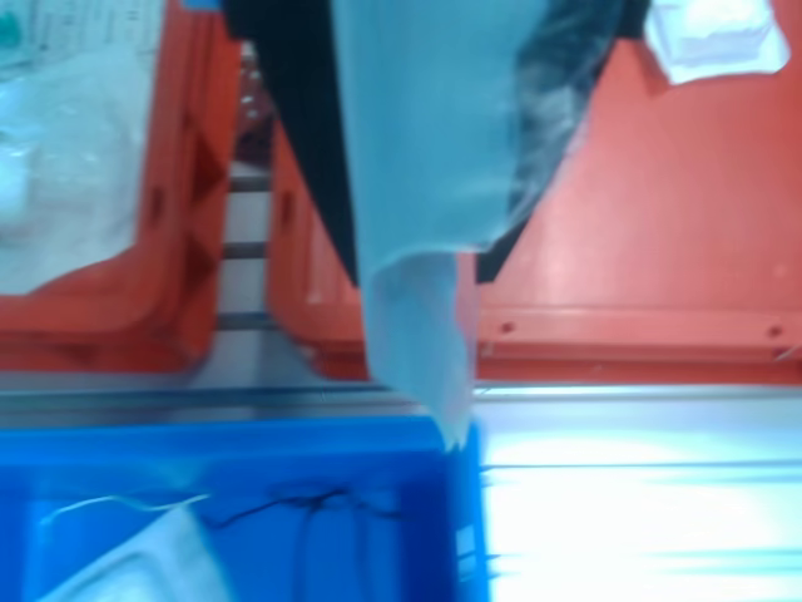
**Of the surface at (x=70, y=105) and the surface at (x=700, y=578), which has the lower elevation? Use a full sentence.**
Of the surface at (x=70, y=105) and the surface at (x=700, y=578), the surface at (x=700, y=578) is lower.

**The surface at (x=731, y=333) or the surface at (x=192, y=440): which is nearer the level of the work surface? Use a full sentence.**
The one that's lower is the surface at (x=731, y=333).

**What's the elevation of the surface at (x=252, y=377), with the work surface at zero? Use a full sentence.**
Measured up from the work surface, the surface at (x=252, y=377) is at 0.0 centimeters.

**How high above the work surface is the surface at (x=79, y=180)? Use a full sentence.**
The surface at (x=79, y=180) is 2.8 centimeters above the work surface.

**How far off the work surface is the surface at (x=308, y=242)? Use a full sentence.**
Relative to the work surface, the height of the surface at (x=308, y=242) is 7.4 centimeters.

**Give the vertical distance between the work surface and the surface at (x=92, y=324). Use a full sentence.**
Measured up from the work surface, the surface at (x=92, y=324) is at 7.9 centimeters.

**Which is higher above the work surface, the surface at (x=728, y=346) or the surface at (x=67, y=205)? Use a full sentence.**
The one that's higher is the surface at (x=728, y=346).

